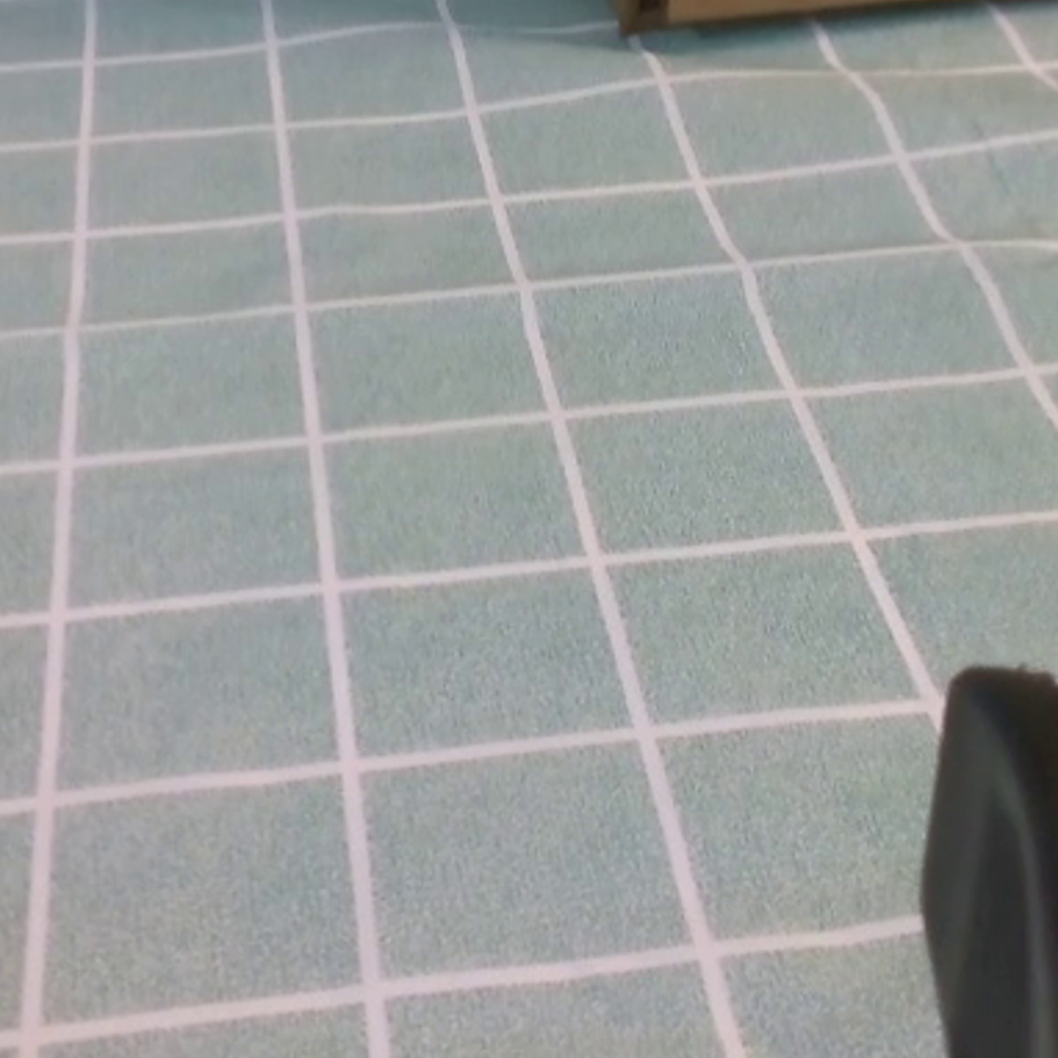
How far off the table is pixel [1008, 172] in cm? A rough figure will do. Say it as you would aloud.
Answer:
zero centimetres
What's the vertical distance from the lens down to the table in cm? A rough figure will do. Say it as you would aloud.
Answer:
twenty-one centimetres
